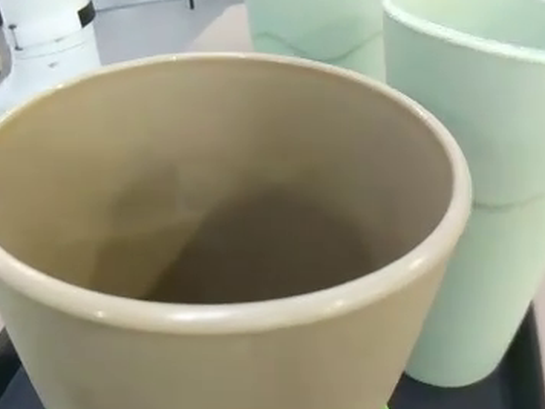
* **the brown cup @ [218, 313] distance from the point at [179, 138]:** 7 cm
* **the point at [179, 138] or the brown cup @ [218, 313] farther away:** the point at [179, 138]
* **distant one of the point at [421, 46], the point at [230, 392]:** the point at [421, 46]
